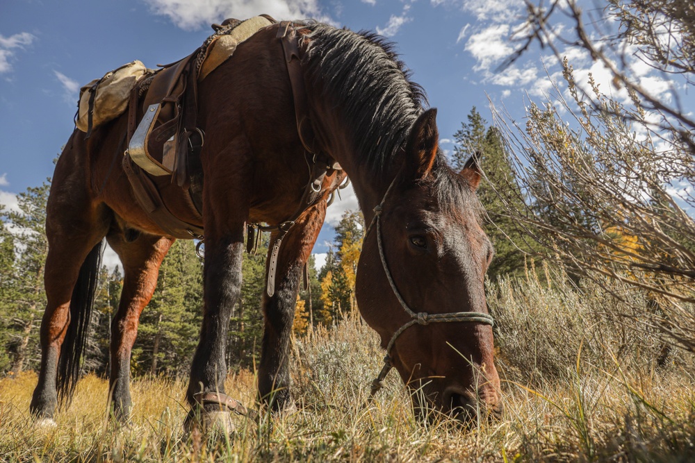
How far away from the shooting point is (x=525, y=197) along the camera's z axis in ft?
6.69

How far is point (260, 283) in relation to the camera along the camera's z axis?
74.6ft

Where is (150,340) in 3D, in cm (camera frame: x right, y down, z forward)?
(-1607, 890, 3178)

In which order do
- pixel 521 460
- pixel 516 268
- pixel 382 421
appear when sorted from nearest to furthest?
pixel 521 460
pixel 382 421
pixel 516 268

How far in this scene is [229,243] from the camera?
86.0 inches

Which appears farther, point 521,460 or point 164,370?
point 164,370

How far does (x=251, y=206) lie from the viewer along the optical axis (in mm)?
2551

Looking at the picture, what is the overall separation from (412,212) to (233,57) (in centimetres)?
172

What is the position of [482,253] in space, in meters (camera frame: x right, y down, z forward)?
(0.70, 0.12, 2.02)

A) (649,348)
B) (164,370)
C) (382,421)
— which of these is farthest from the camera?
(164,370)

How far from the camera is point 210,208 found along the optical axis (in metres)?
2.29

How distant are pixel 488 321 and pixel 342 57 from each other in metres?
1.82

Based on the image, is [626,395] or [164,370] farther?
[164,370]

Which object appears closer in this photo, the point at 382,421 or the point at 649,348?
the point at 382,421

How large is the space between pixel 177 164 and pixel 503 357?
6526 mm

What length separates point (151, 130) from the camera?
8.55ft

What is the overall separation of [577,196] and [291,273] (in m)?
1.96

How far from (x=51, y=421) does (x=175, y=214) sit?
1.87m

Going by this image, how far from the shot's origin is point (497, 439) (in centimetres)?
142

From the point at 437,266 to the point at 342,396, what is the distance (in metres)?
1.28

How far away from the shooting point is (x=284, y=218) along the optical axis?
283 cm

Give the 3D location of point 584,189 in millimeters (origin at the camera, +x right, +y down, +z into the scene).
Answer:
(1094, -195, 1796)

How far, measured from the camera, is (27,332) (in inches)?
789
